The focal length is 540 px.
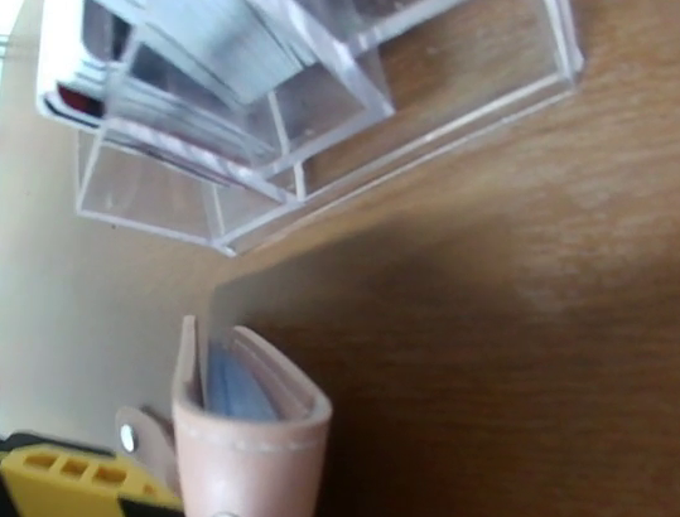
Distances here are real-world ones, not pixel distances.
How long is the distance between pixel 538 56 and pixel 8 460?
0.550 ft

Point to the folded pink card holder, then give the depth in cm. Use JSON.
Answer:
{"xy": [256, 468], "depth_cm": 5.9}

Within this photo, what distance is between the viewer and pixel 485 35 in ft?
0.27

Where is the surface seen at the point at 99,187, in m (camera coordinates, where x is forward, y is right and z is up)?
(0.088, -0.043, 0.014)

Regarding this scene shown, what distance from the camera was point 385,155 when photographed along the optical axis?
3.83 inches

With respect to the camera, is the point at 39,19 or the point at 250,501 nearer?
the point at 250,501

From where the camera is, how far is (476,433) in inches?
3.18

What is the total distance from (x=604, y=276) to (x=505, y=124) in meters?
0.03

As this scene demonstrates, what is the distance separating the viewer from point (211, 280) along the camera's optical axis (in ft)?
0.46

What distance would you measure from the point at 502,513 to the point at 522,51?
7.3 cm

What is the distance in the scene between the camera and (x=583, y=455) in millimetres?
67

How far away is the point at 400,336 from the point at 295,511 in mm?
40

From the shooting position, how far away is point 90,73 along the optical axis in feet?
0.22

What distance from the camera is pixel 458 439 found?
8.3 centimetres

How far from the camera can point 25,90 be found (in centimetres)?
37.4

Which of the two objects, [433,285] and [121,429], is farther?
[121,429]

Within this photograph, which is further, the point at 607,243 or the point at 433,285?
the point at 433,285

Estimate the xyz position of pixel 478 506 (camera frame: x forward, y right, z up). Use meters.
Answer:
(0.079, 0.024, -0.040)
